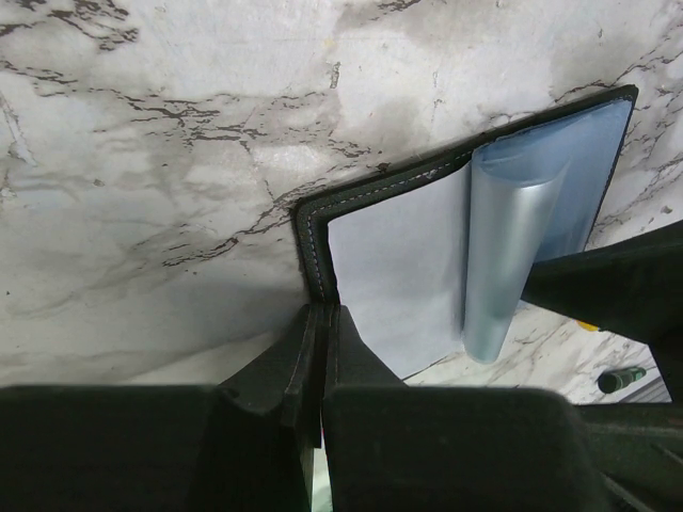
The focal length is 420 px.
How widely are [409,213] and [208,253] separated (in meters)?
0.067

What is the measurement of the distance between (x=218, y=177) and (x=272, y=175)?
1.5 centimetres

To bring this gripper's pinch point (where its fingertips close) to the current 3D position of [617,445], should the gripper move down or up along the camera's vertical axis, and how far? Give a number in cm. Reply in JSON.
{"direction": "down", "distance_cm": 3.6}

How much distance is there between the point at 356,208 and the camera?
133mm

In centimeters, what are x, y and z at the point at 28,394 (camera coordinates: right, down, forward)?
(-2.5, 1.1, 3.3)

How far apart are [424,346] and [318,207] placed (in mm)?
94

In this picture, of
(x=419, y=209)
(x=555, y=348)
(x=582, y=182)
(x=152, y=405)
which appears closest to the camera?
(x=152, y=405)

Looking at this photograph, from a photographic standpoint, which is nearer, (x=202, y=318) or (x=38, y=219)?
(x=38, y=219)

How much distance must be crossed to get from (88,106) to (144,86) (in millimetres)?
12

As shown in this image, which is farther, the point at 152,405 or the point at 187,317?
the point at 187,317

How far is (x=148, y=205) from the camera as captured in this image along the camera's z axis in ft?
0.346

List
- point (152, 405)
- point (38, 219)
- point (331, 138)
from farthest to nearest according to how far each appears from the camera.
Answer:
point (331, 138), point (38, 219), point (152, 405)

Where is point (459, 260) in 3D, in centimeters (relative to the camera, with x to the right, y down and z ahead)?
(4.7, 0.0, 17.2)

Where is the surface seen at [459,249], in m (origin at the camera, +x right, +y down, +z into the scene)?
(0.046, -0.005, 0.168)

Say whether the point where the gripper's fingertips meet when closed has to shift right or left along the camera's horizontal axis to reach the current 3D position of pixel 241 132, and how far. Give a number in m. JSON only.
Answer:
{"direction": "left", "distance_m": 0.020}

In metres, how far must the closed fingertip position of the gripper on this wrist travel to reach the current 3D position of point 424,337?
0.058

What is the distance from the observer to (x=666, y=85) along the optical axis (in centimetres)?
19.6

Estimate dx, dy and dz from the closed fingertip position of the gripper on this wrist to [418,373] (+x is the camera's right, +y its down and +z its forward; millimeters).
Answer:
(45, 40, 70)

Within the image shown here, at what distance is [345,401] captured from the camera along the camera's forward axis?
0.033 metres

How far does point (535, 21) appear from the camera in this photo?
5.40 inches

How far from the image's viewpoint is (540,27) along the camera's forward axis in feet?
0.458

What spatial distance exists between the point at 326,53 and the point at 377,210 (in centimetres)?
4.9

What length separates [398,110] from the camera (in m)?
0.128

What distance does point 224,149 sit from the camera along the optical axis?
10.8 cm

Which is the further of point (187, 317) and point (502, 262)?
point (502, 262)

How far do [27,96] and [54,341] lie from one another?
6.3 centimetres

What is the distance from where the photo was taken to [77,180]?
3.72 inches
